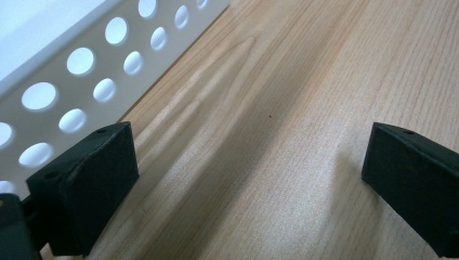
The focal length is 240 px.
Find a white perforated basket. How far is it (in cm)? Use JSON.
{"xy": [69, 93], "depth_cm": 8.6}
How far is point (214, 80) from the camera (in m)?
0.116
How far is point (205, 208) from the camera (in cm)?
9.2
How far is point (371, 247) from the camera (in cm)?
8.6
